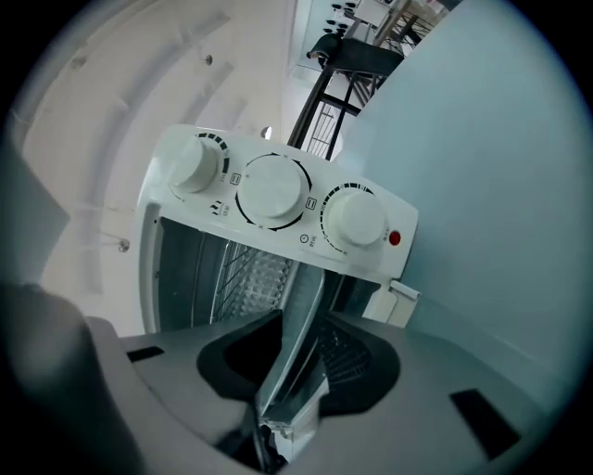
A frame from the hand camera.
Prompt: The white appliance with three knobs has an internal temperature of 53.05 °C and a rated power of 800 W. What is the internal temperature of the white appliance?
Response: 53.05 °C

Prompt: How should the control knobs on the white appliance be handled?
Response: Grip a knob gently by its sides and turn it without pulling on it.

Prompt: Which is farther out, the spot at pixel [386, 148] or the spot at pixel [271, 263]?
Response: spot at pixel [271, 263]

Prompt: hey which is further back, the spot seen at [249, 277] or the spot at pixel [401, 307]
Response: spot seen at [249, 277]

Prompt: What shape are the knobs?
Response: The knobs are round.

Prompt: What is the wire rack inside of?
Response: The wire rack is inside the white oven-like appliance.

